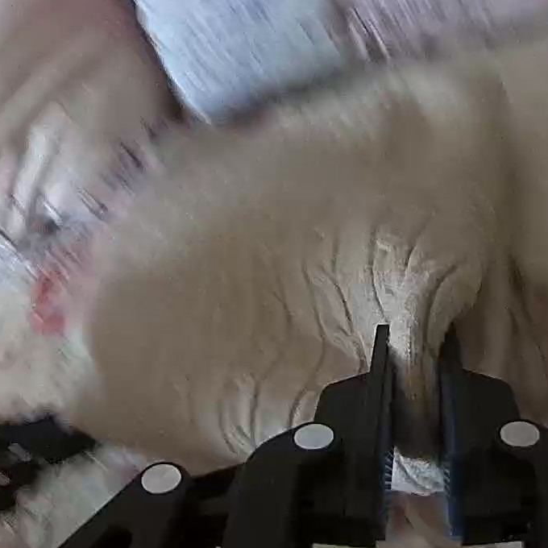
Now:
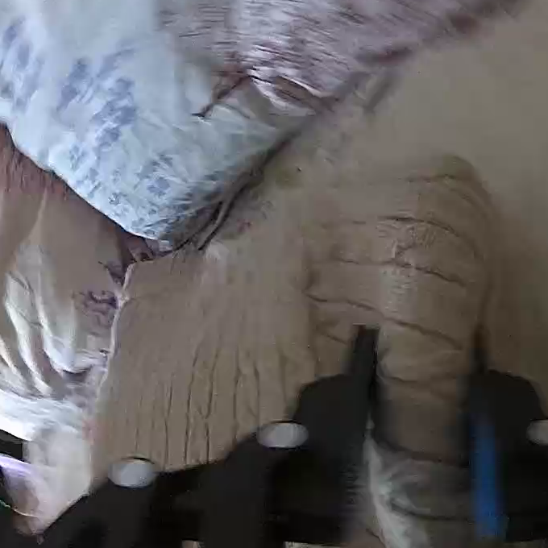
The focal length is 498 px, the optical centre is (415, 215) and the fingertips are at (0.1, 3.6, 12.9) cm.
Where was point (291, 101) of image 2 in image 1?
[368, 46]
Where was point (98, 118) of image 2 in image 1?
out of view
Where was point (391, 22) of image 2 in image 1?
[452, 20]
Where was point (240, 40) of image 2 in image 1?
out of view
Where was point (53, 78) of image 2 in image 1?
out of view
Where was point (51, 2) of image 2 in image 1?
out of view
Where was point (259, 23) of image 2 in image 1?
out of view
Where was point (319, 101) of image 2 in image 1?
[381, 53]
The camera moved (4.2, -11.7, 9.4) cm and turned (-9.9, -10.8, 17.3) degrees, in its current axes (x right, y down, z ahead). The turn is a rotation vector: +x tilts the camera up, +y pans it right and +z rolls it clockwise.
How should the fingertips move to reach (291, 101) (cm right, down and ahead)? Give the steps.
Match in image 1: (368, 46)
Lens distortion: small
Corrected for the turn = (368, 46) rotated by (9.9, 10.8, -17.3) degrees = (396, -44)
Shift in y = -44 - 101 = -145 px
Pixels from centre = -44 - 215 = -259 px
Depth = (focal length * move down - pixels from centre * move ahead) / shift = (498 * (-11.7) - (-259) * 9.4) / (-145) = (-5826.6 - (-2434.6)) / (-145) = -3392 / (-145) = 23.4 cm
Right of the camera ≈ -6.1 cm
Down from the camera ≈ -5.6 cm
Offset = (right, down, depth) - fingertips = (-6.1, -5.6, 23.4) - (0.1, 3.6, 12.9) = (-6.2, -9.2, 10.5) cm
Would the fingertips close on that exact spot? no
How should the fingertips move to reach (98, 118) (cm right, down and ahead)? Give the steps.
Match in image 1: out of view, so can't triangulate
Depth ≈ 21.2 cm
Right of the camera ≈ -16.1 cm
Down from the camera ≈ -4.9 cm
Offset = (right, down, depth) - fingertips = (-16.1, -4.9, 21.2) - (0.1, 3.6, 12.9) = (-16.2, -8.5, 8.3) cm
Would the fingertips close on that exact spot? no
